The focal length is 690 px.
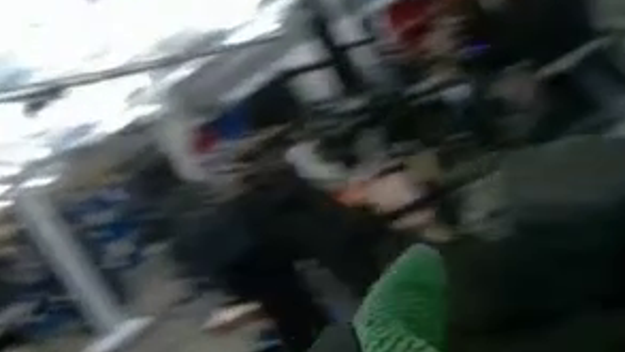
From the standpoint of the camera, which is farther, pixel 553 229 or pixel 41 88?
pixel 41 88

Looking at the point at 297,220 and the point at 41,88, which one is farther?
the point at 41,88

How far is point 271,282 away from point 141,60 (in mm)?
3932

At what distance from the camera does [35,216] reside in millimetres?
3894

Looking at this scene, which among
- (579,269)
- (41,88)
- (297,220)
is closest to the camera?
(579,269)

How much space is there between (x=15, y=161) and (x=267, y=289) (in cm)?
408.0

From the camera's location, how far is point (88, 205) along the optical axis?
4272mm

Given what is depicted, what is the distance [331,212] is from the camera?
461mm

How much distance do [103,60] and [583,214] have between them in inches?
167.35

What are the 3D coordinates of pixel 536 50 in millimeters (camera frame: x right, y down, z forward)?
(926, -515, 2923)

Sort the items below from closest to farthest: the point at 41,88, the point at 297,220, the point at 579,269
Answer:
the point at 579,269
the point at 297,220
the point at 41,88

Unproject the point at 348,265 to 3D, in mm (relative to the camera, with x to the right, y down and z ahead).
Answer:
(23, 58, 442)

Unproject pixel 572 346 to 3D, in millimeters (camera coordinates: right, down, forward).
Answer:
(86, 56, 225)

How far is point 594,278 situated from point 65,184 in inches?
170.28

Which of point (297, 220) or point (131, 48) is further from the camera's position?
point (131, 48)

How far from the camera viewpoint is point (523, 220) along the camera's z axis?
269mm

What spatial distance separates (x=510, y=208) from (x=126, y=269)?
4247 millimetres

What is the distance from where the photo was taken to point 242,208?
0.490 m

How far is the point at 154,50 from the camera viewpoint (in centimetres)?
425.0

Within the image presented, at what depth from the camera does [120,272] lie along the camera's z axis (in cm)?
429.2

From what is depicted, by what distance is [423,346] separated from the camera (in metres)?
0.093

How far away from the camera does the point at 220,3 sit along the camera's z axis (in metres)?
4.246

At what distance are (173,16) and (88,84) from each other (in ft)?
2.182
